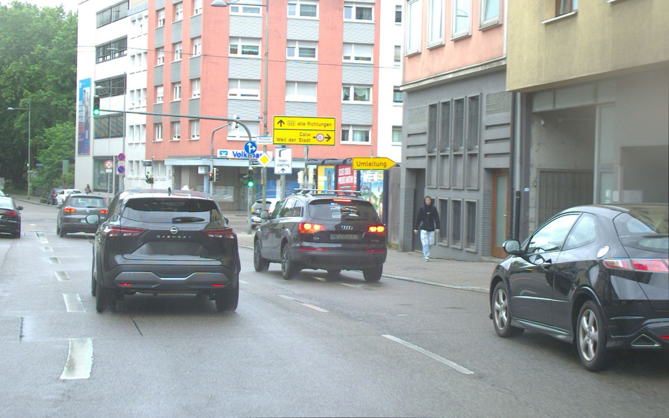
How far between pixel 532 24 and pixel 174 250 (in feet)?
47.6

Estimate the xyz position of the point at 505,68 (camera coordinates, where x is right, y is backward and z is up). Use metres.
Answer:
(4.20, -28.99, 3.30)

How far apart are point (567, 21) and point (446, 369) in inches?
600

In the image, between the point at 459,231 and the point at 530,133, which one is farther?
the point at 459,231

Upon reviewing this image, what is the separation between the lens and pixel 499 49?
29.7 m

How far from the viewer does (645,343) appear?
9.53 meters

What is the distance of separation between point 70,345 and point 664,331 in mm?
5959

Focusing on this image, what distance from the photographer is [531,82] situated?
26596 mm

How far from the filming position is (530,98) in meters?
27.6

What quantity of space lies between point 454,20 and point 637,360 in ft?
81.0

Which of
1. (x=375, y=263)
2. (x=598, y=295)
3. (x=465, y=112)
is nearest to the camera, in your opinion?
(x=598, y=295)

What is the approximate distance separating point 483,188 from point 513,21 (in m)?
4.59

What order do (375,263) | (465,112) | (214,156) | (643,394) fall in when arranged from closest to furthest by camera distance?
(643,394)
(375,263)
(465,112)
(214,156)

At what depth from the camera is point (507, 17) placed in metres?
29.1

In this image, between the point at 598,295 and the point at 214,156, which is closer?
the point at 598,295

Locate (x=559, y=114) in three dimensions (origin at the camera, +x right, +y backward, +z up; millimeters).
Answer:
(5285, -27724, 2094)

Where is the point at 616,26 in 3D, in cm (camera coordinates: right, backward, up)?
(530, -2224, 329)

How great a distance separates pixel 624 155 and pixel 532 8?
4977 millimetres

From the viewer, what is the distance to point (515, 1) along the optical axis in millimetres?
28672

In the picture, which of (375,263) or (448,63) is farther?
(448,63)

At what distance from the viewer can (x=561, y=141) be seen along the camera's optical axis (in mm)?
27733

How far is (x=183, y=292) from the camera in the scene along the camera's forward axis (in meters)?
14.5

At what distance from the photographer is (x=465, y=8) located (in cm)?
3242
